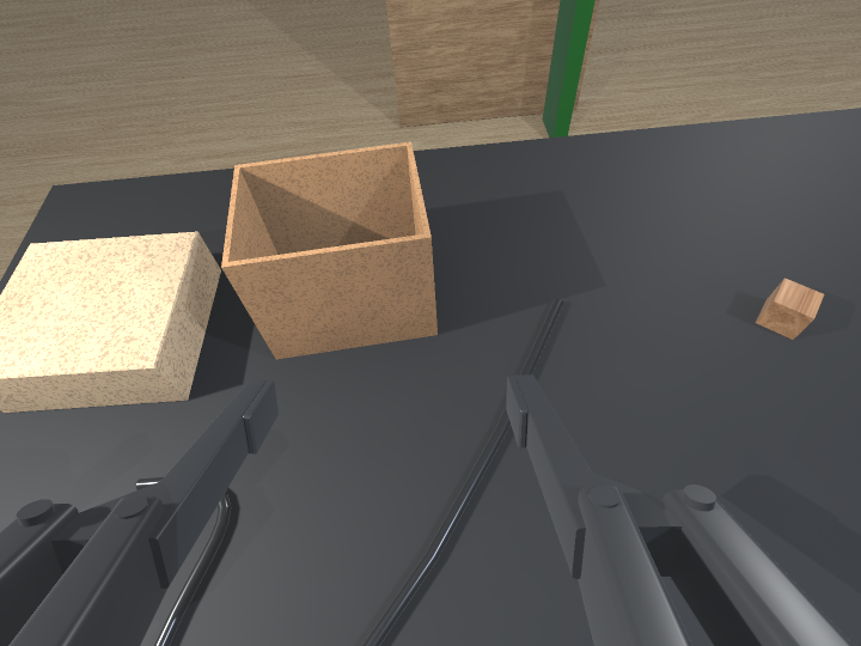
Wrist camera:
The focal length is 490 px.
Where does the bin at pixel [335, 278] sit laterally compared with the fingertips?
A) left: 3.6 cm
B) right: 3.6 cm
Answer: A)
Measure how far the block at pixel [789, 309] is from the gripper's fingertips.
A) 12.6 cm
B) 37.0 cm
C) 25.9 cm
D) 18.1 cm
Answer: C)
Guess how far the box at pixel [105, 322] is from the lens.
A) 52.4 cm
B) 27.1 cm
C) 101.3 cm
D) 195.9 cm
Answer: B)
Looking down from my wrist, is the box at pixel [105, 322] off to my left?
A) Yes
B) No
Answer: A)
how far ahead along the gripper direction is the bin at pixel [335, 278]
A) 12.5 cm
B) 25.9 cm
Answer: A)
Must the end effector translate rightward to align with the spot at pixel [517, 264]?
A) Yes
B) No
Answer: A)
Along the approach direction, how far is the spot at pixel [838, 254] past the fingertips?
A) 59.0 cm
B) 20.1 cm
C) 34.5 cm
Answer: B)
